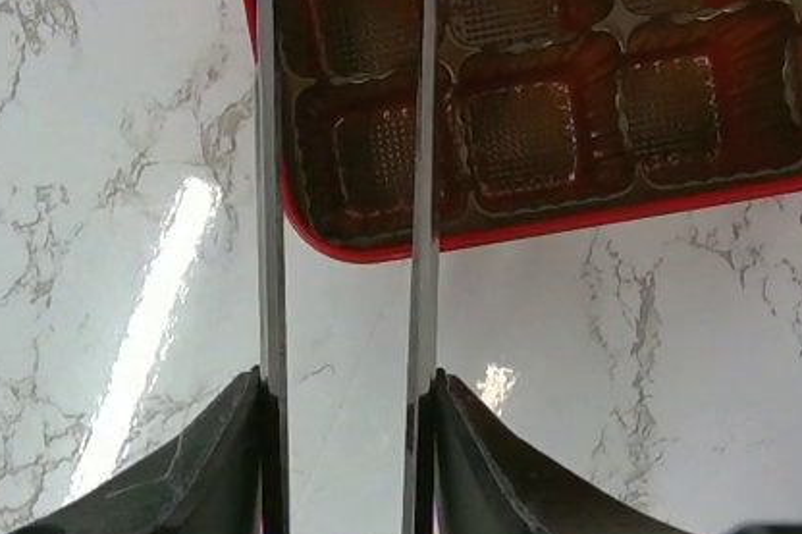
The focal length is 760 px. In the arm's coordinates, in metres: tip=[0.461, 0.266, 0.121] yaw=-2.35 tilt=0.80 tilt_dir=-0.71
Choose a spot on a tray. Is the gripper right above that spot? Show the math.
Tray: at (700, 16)
Spot straight below the gripper: (374, 327)
Offset right in the image: about 0.088 m
Offset up in the image: about 0.086 m
Image right, in the arm's axes = (cos(yaw), sin(yaw)) = (cos(-2.35), sin(-2.35)) = (-0.703, -0.711)
Image up, in the arm's axes = (-sin(yaw), cos(yaw)) = (0.711, -0.703)
Move = offset right * image right + offset up * image up = 0.088 * (-0.703, -0.711) + 0.086 * (0.711, -0.703) = (-0.001, -0.123) m
Goal = tip + move = (0.461, 0.266) + (-0.001, -0.123) = (0.460, 0.143) m
Length of the move = sqrt((-0.001)^2 + (-0.123)^2) = 0.123 m
Lined up (within 0.02 m)? 0.123 >= 0.02, so no
